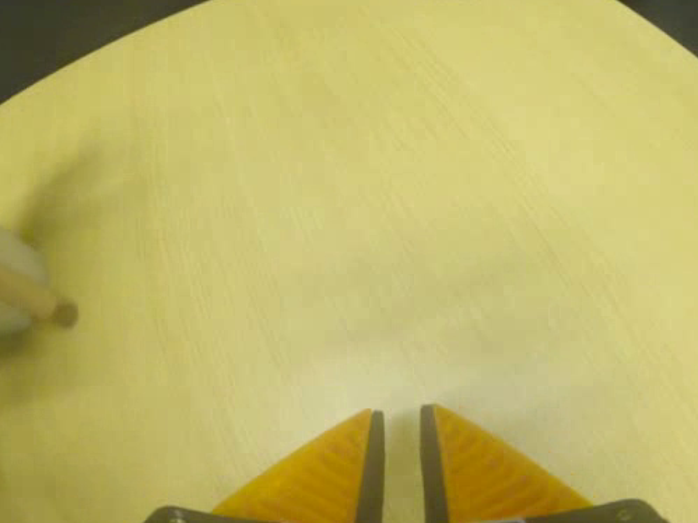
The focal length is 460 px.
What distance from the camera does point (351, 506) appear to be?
0.097 metres

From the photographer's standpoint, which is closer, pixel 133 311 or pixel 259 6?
pixel 133 311

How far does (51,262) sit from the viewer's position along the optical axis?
11.54 inches

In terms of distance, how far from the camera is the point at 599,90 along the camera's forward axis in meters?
0.263

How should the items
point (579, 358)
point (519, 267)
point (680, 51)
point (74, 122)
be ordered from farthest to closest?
point (74, 122)
point (680, 51)
point (519, 267)
point (579, 358)

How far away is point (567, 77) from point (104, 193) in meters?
0.364

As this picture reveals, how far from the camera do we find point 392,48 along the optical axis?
32.0 cm

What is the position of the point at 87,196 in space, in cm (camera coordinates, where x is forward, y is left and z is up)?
(31.5, 21.1, 5.1)

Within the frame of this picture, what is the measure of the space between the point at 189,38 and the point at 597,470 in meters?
0.519

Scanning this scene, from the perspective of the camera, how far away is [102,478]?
21.7 cm

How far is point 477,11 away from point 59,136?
0.413 metres

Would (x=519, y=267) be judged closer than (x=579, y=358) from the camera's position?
No

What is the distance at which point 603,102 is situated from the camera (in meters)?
0.257

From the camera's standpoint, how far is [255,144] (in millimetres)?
305

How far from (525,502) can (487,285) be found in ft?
0.491

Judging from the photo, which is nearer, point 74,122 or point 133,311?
point 133,311

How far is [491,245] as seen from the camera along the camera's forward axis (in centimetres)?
23.5

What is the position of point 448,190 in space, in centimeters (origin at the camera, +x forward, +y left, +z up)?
(25.5, -5.8, 4.6)

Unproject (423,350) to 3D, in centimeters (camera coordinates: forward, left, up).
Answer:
(21.9, -3.6, -5.1)

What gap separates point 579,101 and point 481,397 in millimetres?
228

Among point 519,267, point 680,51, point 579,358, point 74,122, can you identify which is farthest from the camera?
point 74,122

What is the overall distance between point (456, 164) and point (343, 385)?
0.158 meters

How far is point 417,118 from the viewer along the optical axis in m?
0.283
